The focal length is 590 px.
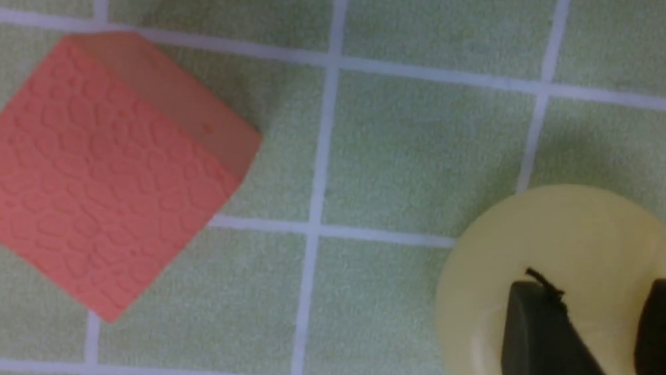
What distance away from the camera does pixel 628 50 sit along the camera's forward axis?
129 mm

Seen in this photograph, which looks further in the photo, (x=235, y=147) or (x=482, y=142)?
(x=482, y=142)

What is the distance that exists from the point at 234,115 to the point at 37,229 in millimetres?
44

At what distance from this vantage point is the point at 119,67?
3.83 inches

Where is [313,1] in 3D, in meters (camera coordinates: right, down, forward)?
(-0.004, -0.039, 0.124)

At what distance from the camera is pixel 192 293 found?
0.461ft

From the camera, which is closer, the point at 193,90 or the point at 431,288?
the point at 193,90

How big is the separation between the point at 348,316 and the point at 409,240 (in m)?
0.02

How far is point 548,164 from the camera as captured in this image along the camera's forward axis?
0.14 m

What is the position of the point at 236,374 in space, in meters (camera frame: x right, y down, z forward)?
(-0.023, 0.045, 0.147)

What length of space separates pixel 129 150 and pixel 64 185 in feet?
0.04

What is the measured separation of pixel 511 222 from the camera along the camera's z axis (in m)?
0.12

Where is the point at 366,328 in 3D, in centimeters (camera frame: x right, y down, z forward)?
(0.8, 3.4, 14.5)

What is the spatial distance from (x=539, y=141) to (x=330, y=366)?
73 millimetres

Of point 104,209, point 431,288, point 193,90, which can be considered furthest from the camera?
point 431,288

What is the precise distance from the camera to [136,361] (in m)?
0.14

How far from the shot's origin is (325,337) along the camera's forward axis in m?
0.14

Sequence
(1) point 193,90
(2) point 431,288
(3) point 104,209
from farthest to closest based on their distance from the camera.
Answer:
(2) point 431,288
(1) point 193,90
(3) point 104,209

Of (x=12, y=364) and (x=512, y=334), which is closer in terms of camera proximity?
(x=512, y=334)

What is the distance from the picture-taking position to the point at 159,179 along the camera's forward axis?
9.6 centimetres

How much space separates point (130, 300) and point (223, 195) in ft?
0.08

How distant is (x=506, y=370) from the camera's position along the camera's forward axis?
4.20 inches
